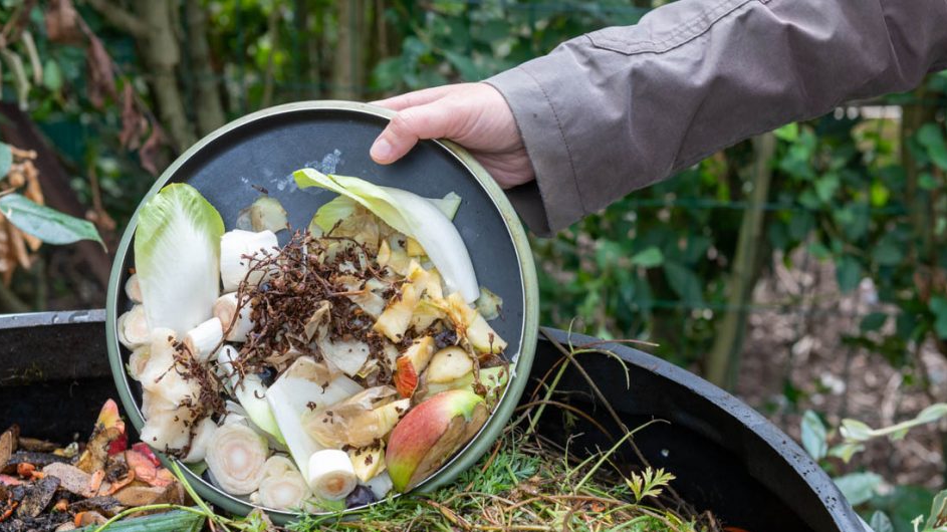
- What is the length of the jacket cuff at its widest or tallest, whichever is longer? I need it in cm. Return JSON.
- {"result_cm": 12.0}
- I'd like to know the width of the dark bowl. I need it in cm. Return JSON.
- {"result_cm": 29.9}
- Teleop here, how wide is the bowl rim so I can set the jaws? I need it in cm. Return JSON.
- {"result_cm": 29.3}
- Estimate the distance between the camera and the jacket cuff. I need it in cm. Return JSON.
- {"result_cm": 100.1}
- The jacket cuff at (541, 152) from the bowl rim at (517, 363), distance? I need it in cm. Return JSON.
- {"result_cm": 16.5}
